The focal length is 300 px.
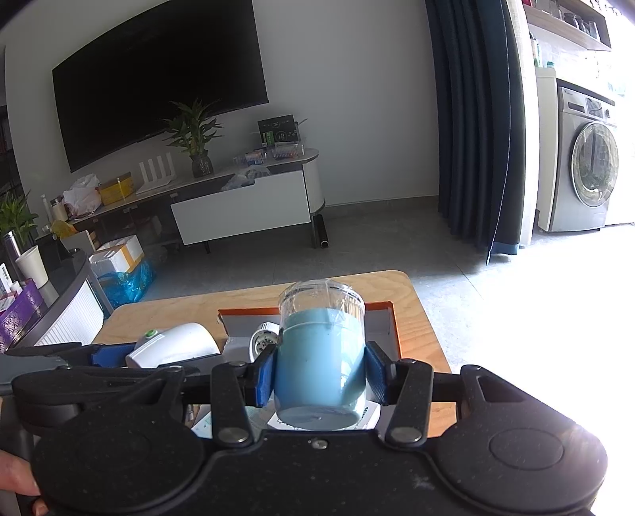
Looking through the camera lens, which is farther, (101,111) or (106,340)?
(101,111)

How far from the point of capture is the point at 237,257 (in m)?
1.493

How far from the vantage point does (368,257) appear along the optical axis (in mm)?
1317

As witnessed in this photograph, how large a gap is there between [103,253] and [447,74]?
1.904m

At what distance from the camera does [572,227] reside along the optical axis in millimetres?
1214

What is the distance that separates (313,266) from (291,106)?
0.863 metres

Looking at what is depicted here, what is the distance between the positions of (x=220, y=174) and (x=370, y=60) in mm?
977

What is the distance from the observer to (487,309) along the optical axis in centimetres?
91.6

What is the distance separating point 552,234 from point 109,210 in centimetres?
242.5

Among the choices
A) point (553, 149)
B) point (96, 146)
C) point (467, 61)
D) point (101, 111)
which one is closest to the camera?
point (467, 61)

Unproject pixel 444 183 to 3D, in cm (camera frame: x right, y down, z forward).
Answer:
(66.2, -50.4, 142.5)

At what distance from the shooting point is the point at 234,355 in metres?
0.375

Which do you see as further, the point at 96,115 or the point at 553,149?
the point at 96,115

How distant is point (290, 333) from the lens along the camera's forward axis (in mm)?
119

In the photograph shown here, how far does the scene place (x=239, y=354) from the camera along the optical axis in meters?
0.375

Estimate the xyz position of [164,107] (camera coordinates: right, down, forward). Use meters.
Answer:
(-0.844, -0.925, 1.249)

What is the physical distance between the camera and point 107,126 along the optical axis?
125.6 centimetres
